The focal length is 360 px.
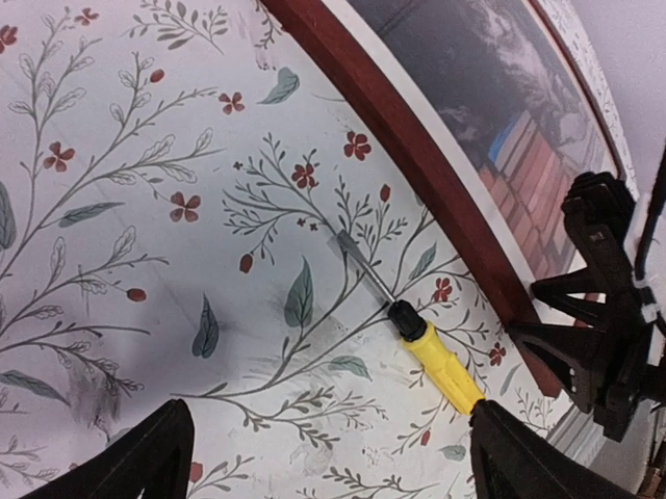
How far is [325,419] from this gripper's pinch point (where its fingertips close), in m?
0.076

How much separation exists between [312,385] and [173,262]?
8.5cm

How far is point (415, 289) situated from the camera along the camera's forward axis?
19.1 cm

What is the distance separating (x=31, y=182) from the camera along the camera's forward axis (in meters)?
0.111

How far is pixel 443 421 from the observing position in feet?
0.639

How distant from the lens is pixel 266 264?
15.5 centimetres

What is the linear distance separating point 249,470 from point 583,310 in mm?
227

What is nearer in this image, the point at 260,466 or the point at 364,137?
the point at 260,466

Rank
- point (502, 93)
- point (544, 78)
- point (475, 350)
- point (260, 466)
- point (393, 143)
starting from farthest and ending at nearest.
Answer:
1. point (544, 78)
2. point (502, 93)
3. point (475, 350)
4. point (393, 143)
5. point (260, 466)

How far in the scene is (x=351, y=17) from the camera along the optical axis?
0.179 m

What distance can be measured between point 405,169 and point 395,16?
0.109 meters

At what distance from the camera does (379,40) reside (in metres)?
0.186

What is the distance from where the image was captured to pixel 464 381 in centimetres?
18.2

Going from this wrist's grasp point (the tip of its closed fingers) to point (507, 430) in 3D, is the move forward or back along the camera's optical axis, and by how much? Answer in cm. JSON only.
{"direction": "back", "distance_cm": 2.2}

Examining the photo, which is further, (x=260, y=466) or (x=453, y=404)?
(x=453, y=404)

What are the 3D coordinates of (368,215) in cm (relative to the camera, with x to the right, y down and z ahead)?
(2.0, -1.5, 18.1)

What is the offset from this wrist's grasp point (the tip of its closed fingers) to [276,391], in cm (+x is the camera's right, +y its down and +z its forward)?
(-2.5, 1.5, 5.8)

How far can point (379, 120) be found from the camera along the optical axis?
176 mm

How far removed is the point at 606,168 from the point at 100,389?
50.0 centimetres

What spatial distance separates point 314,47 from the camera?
6.56 inches

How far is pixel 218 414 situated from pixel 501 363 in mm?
190

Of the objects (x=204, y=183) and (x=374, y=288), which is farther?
(x=374, y=288)

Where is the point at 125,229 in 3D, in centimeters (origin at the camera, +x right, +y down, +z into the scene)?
(-8.4, -0.6, 12.9)

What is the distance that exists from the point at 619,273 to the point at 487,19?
9.62 inches

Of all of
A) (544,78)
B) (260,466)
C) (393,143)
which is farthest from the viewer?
(544,78)

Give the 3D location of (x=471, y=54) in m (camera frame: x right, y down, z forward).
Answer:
(0.106, -0.142, 0.224)

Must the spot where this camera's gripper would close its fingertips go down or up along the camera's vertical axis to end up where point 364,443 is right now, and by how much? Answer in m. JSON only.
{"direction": "down", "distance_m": 0.055}
